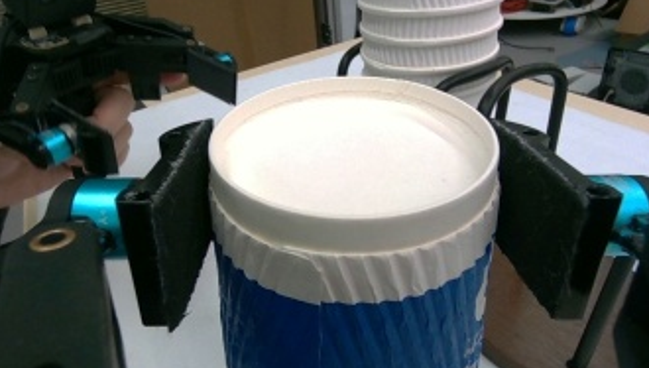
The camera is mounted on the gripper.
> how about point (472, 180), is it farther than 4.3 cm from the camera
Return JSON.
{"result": true}
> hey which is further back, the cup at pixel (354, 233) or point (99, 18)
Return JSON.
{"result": "point (99, 18)"}
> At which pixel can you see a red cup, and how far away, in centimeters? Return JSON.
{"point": null, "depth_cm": null}
